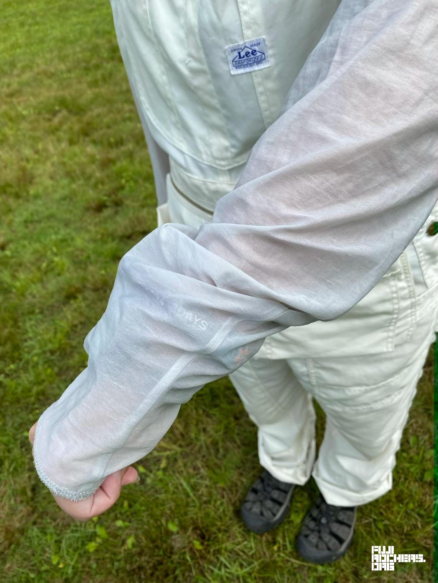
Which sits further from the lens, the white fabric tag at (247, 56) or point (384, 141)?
The white fabric tag at (247, 56)
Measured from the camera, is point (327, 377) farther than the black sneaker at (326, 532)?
No
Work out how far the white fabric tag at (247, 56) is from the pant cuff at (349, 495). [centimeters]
About 97.9 centimeters
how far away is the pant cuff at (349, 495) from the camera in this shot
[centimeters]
About 148.5 centimeters
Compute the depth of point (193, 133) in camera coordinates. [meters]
About 1.064 meters
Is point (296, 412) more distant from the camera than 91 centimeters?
Yes
